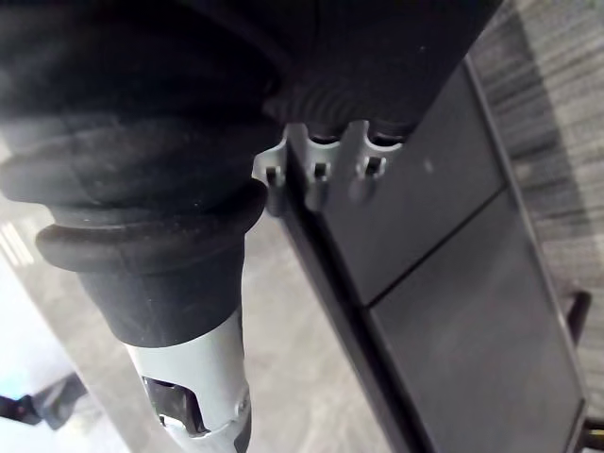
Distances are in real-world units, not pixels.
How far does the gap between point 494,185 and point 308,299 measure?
311mm

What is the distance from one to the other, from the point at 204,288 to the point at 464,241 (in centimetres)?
32.7

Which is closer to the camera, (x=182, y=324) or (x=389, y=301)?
(x=182, y=324)

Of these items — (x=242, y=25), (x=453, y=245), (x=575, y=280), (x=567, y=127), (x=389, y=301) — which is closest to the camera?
(x=242, y=25)

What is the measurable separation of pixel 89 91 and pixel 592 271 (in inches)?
30.80

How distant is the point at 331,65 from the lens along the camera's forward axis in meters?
0.059

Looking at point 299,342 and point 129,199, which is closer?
point 129,199

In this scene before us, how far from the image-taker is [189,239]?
52 mm

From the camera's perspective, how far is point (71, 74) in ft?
0.121

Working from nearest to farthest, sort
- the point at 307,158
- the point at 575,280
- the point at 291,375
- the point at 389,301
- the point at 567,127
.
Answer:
the point at 307,158, the point at 291,375, the point at 389,301, the point at 567,127, the point at 575,280

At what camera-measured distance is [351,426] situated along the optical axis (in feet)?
0.693

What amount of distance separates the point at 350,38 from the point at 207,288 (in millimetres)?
56

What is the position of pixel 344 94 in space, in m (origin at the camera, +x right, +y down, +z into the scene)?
(0.013, -0.035, 0.070)

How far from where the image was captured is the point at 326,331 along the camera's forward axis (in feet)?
0.692

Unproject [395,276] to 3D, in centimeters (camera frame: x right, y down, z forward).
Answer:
(9.2, 3.6, 25.4)

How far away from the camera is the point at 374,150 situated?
13.1 cm

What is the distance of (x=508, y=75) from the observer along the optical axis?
0.499m

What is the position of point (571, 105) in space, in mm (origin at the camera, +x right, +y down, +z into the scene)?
(456, -214, 454)

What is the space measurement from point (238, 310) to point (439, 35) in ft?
0.252

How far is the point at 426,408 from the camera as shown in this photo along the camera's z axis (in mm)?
251

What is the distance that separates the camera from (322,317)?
210 mm

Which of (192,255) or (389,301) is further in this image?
(389,301)

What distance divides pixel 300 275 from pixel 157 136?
0.171 m
